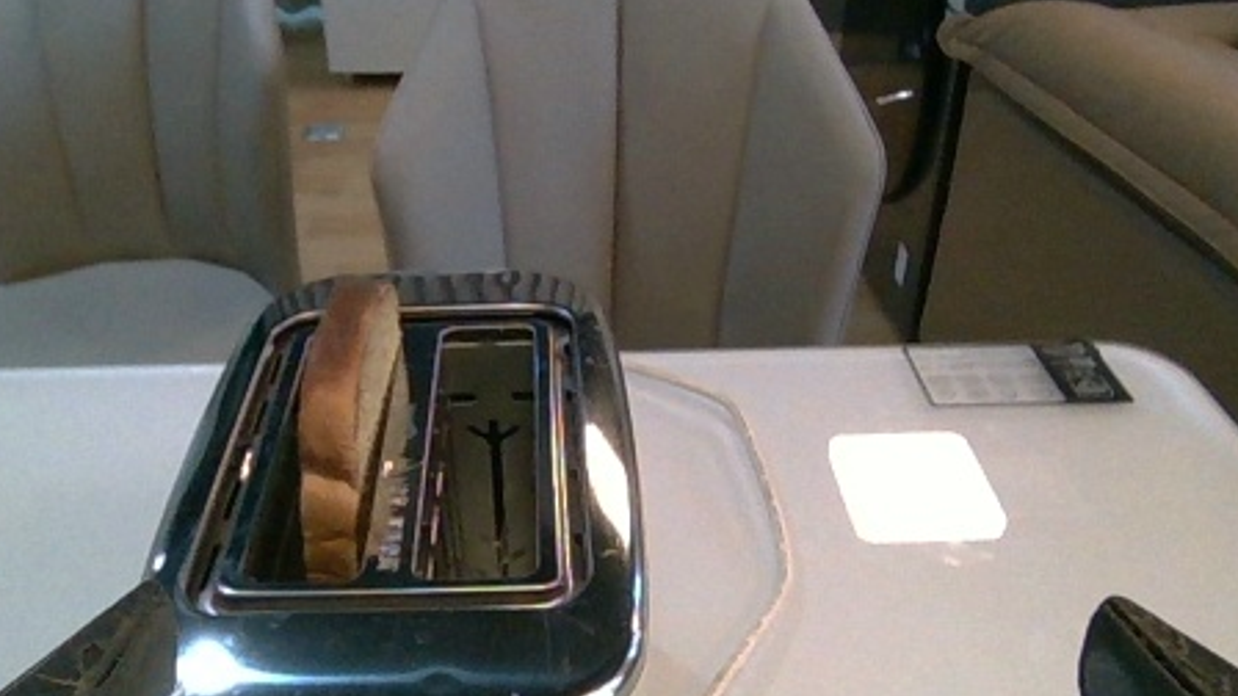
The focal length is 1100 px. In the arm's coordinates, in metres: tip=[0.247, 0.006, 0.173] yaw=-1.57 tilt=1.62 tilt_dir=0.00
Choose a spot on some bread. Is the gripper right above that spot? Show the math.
Bread: pixel (355, 377)
Going straight down, the gripper lands: below the image
Gap right in the image: about -0.071 m
Gap up in the image: about 0.242 m
Image right, in the arm's axes = (cos(yaw), sin(yaw)) = (cos(-1.57), sin(-1.57)) = (0.001, -1.000)
Image up, in the arm's axes = (-sin(yaw), cos(yaw)) = (1.000, 0.001)
Move = gap right * image right + gap up * image up = -0.071 * (0.001, -1.000) + 0.242 * (1.000, 0.001) = (0.242, 0.071) m
Goal = tip + move = (0.247, 0.006) + (0.242, 0.071) = (0.489, 0.077) m
Length of the move = sqrt(0.242^2 + 0.071^2) = 0.252 m
Lined up (within 0.02 m)? 0.252 >= 0.02, so no
